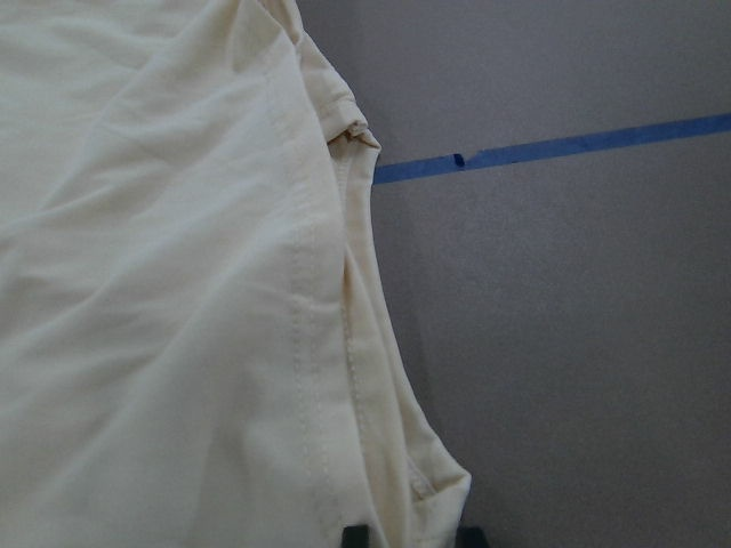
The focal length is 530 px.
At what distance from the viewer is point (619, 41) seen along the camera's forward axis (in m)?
0.269

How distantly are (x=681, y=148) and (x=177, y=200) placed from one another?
219 mm

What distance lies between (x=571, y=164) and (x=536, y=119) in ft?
0.101

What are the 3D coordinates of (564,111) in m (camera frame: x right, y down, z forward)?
(0.093, -0.076, 0.248)

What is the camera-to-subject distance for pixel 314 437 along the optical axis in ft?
0.548

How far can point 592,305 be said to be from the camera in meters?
0.198

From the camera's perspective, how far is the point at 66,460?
0.168 meters

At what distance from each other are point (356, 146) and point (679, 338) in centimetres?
15.3

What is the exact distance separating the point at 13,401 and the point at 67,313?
3.4 cm

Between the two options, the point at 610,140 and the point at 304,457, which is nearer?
the point at 304,457

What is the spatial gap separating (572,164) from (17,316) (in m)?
0.233

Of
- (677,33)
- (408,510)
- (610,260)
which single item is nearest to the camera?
(408,510)

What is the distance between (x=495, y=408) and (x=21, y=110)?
264 millimetres

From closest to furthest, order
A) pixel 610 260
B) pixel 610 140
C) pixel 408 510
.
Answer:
1. pixel 408 510
2. pixel 610 260
3. pixel 610 140

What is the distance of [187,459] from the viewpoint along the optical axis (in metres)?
0.163

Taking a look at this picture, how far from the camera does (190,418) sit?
0.554 feet

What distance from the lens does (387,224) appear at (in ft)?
0.738

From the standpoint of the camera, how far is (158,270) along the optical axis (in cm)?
19.9

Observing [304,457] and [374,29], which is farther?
[374,29]

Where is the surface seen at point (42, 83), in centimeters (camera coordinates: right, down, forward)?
(-16.8, -9.8, 27.2)

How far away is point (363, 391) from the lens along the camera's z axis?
0.182 meters

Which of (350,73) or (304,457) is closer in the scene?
(304,457)

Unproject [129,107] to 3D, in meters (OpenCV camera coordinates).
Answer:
(-0.111, -0.077, 0.247)
